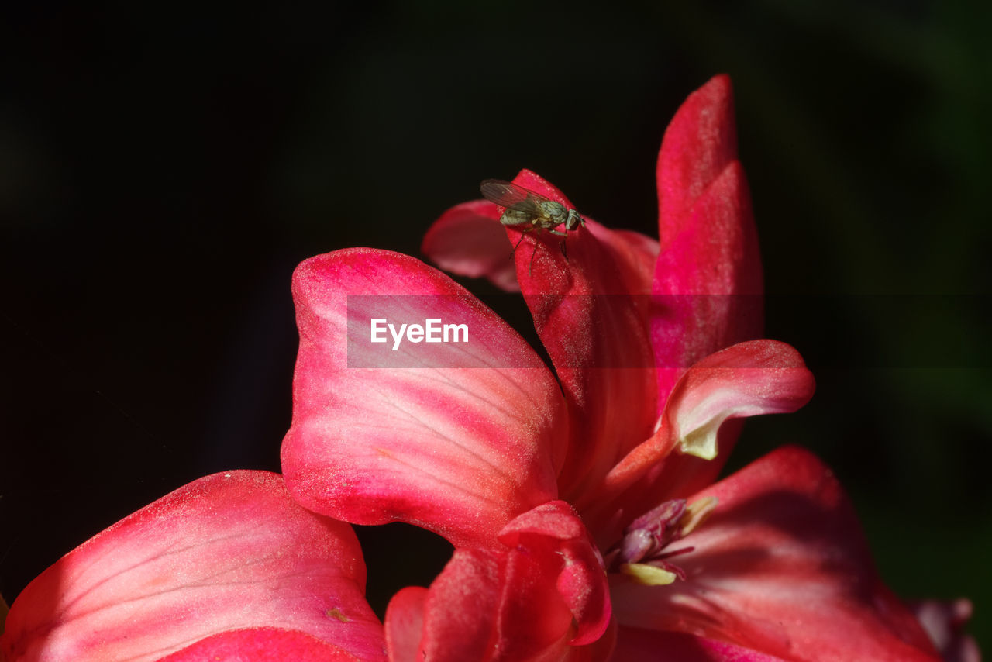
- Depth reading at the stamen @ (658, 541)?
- 9.5 cm
